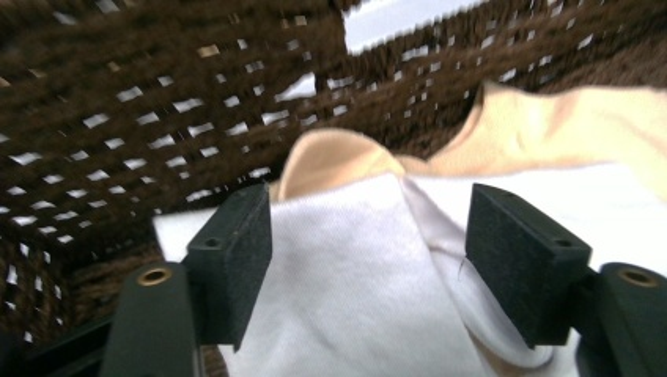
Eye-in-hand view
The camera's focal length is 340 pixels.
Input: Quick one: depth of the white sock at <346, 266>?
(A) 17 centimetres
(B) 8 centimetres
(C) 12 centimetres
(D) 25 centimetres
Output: (C) 12 centimetres
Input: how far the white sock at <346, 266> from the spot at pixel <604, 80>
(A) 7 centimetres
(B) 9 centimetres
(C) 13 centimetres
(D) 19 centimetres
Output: (D) 19 centimetres
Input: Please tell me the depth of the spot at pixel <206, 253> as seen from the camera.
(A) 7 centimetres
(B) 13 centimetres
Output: (A) 7 centimetres
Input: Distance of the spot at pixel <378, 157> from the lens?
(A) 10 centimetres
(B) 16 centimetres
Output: (B) 16 centimetres
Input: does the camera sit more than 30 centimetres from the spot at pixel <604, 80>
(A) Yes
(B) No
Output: (B) No
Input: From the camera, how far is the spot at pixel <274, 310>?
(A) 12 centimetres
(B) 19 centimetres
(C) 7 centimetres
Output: (A) 12 centimetres
